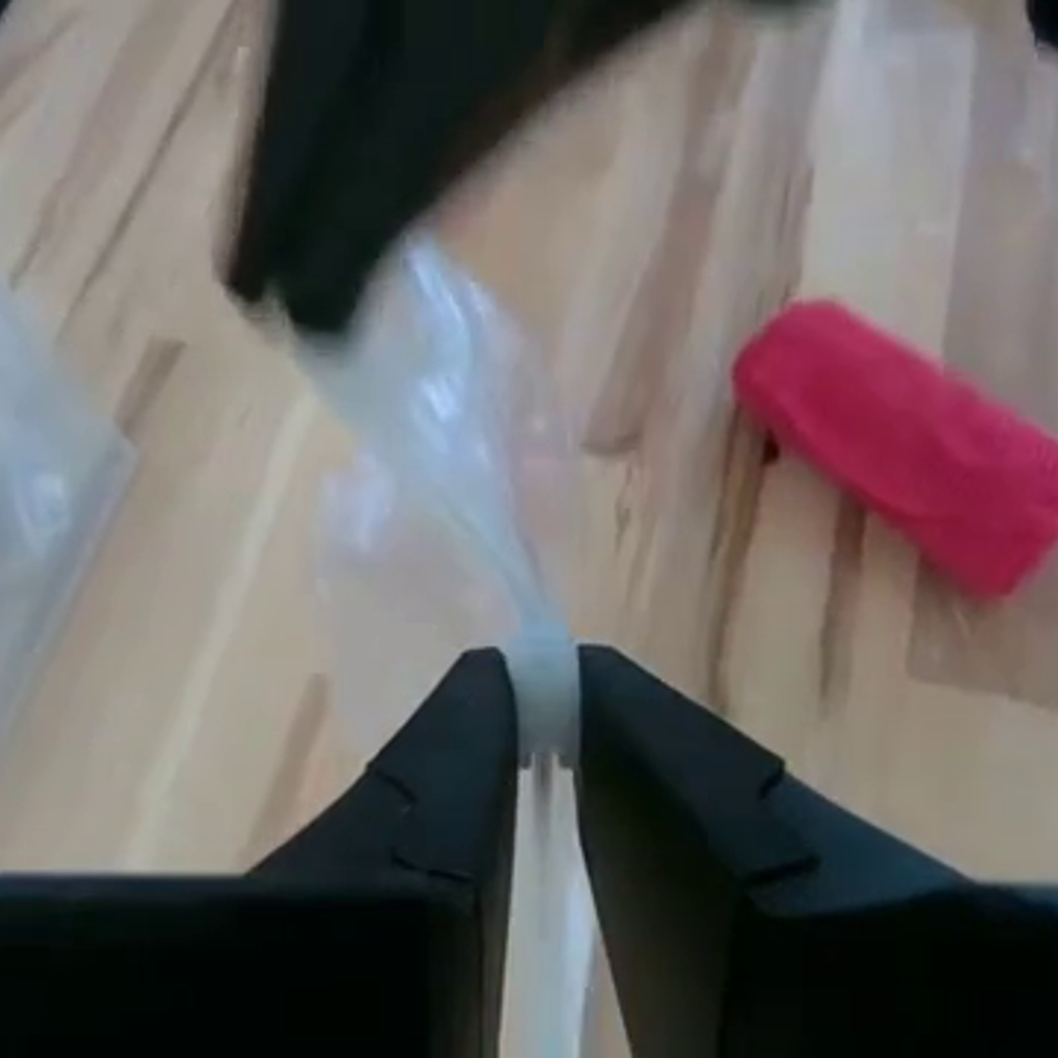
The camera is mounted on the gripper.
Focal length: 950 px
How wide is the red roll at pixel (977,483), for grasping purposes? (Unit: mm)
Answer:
Probably around 45 mm.
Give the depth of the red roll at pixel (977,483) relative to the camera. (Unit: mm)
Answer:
Maybe 277 mm.
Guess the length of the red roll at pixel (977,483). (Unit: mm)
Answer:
Probably 106 mm.
